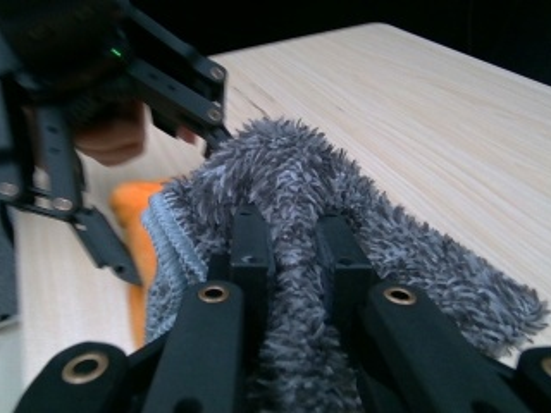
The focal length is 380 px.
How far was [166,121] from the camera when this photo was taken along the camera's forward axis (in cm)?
19.9

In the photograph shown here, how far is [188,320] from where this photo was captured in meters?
0.06

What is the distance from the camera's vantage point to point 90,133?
0.643ft

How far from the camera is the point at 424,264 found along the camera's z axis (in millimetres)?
98

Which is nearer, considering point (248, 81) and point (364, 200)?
point (364, 200)

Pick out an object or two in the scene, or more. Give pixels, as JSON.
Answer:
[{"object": "grey fluffy cloth", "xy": [364, 233]}]

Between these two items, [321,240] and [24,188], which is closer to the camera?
[321,240]

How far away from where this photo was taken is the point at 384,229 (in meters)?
0.10

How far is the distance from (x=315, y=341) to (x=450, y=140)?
1.203 feet

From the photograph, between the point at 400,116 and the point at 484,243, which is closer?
the point at 484,243

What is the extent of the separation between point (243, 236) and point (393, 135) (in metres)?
0.34

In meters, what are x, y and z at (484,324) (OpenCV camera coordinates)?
(0.049, 0.028, 0.091)

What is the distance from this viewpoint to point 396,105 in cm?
44.0

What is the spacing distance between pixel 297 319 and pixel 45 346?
0.21 meters

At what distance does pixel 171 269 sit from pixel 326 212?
4.3 cm

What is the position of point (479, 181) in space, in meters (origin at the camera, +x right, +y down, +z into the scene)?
(0.177, -0.022, 0.339)

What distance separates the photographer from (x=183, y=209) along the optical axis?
0.10m

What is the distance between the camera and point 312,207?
0.10m
